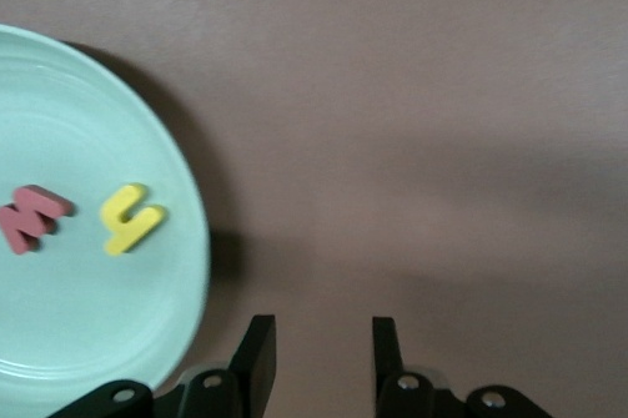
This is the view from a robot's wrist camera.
1. Estimate the distance from the fingertips to the round pale mint-green plate at pixel <61, 320>. Don't use digits.
seven inches
